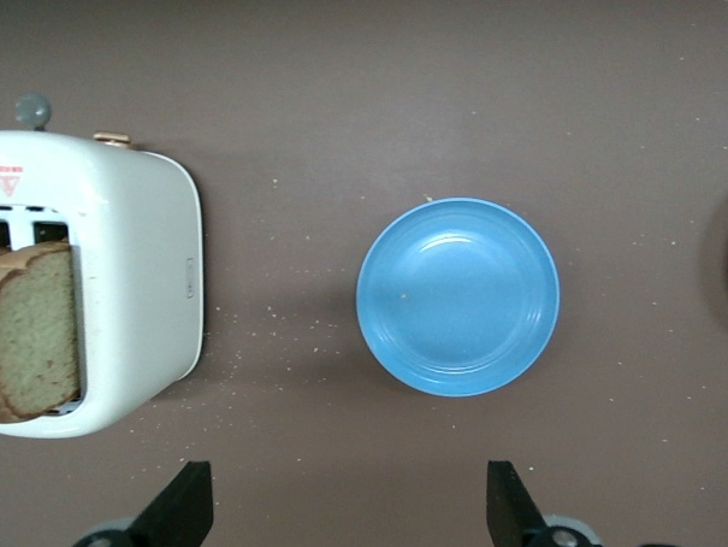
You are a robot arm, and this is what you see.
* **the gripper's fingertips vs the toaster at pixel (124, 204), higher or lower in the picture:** lower
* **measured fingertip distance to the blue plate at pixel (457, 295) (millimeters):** 327
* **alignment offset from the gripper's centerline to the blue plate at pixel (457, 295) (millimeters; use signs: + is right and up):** 88, 34
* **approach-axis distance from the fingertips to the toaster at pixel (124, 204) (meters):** 0.178
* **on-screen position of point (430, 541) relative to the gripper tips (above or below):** below
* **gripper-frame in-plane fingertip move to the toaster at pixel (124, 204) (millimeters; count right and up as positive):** -174, 112
